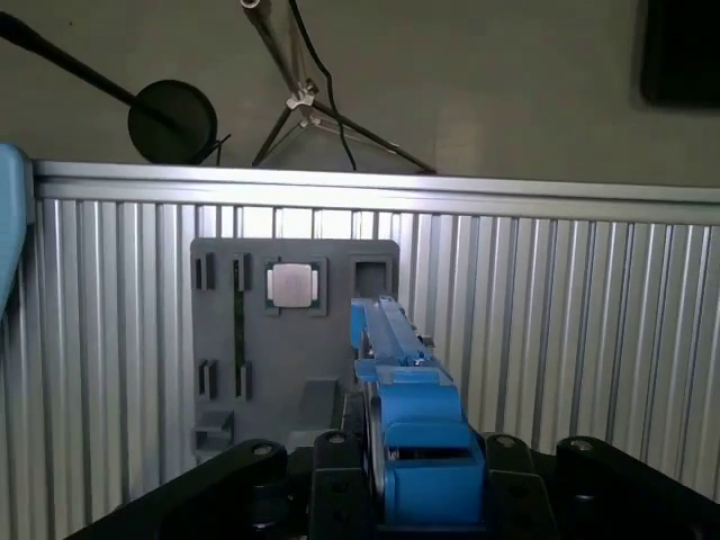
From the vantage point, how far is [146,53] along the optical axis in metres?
1.244

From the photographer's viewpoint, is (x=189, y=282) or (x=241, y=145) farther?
(x=241, y=145)

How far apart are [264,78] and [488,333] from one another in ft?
3.524

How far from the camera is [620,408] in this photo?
18.33 inches

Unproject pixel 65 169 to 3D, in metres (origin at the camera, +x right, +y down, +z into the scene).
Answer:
(-0.292, -0.106, 0.438)

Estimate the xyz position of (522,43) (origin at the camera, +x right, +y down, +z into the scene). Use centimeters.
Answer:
(45.9, -65.6, 124.3)

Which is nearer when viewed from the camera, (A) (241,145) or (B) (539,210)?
(B) (539,210)

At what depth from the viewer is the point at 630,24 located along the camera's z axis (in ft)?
4.066

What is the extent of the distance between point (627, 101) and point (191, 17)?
1.250 metres

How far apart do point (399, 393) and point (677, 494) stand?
0.204 ft

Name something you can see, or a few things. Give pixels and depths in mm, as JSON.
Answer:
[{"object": "small square chip", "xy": [294, 285], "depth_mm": 431}]

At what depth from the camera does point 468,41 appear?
124.2cm

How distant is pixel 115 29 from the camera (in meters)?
1.239

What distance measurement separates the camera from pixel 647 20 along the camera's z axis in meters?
1.237

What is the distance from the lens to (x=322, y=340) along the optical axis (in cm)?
44.6

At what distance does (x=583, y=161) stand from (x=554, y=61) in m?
0.293

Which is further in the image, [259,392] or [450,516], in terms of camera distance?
[259,392]

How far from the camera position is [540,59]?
4.082ft
